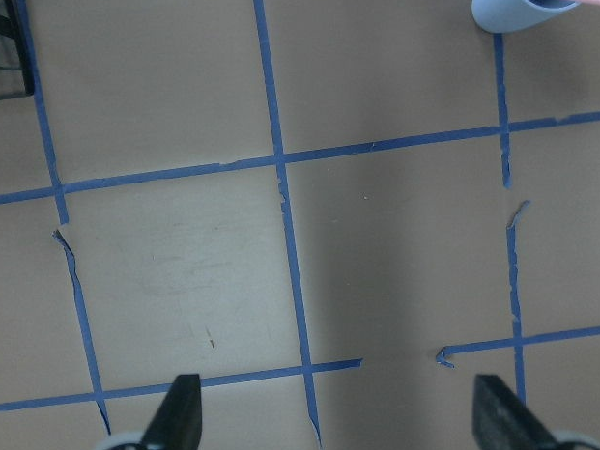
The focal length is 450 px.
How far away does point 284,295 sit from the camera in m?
0.496

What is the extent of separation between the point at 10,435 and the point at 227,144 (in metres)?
0.421

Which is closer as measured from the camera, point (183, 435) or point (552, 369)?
point (183, 435)

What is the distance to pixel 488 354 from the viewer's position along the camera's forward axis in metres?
0.507

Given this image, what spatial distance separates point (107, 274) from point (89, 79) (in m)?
0.207

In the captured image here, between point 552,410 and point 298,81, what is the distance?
18.52 inches

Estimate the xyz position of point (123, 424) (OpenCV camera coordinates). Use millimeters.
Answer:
(-204, 230, 515)

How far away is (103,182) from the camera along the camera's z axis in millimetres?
478

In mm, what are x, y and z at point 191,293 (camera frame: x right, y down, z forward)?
(-120, 75, 495)

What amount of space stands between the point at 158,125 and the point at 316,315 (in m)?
0.266

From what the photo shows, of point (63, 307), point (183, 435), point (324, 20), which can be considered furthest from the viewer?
point (63, 307)

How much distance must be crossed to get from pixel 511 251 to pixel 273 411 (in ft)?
1.055

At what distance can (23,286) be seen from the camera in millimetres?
492

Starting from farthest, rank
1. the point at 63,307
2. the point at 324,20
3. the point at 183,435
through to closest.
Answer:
the point at 63,307, the point at 324,20, the point at 183,435

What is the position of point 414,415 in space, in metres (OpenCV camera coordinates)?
(0.131, 0.220, 0.516)

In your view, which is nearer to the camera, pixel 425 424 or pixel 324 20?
pixel 324 20

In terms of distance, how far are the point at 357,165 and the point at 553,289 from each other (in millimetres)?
258

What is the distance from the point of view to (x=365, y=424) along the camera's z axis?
1.697ft

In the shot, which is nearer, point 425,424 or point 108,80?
point 108,80

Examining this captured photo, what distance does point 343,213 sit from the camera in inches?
19.07

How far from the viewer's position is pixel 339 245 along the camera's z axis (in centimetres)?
48.9

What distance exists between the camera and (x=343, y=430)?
0.518 meters

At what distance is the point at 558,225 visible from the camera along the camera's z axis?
487 mm
